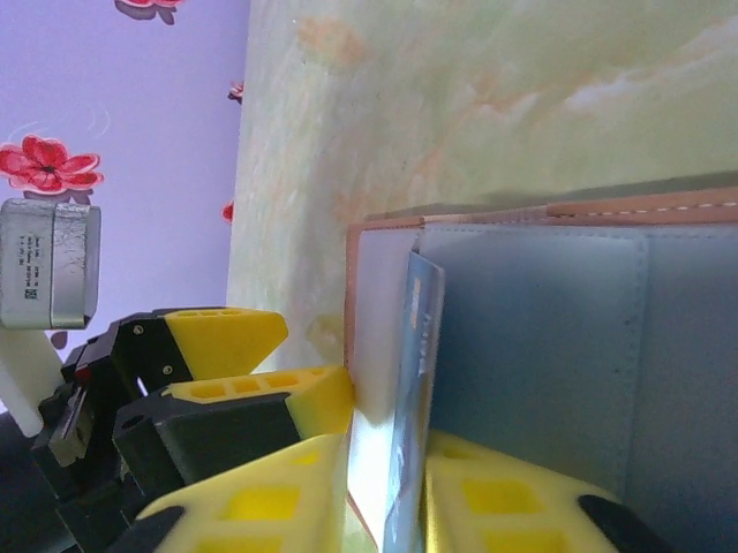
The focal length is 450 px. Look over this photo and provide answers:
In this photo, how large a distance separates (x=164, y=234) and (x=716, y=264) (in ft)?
2.126

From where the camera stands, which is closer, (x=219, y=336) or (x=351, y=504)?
(x=351, y=504)

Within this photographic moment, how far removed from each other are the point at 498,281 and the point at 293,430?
0.078 m

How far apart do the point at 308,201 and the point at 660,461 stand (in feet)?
0.723

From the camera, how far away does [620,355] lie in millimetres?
75

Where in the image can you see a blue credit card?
(412,369)

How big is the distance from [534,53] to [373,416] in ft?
0.380

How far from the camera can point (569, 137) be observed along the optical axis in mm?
90

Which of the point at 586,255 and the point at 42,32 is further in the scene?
the point at 42,32

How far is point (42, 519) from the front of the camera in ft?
0.498

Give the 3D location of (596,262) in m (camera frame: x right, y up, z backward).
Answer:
(0.040, 0.003, -0.079)

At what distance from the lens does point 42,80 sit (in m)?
0.558

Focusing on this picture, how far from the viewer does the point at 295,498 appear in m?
0.067

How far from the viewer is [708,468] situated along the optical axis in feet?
0.204

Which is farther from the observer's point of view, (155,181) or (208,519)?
(155,181)

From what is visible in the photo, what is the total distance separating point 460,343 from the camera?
0.107 metres

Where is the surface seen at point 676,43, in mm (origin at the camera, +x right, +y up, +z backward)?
(49, 38, -72)

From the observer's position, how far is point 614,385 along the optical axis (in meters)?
0.076
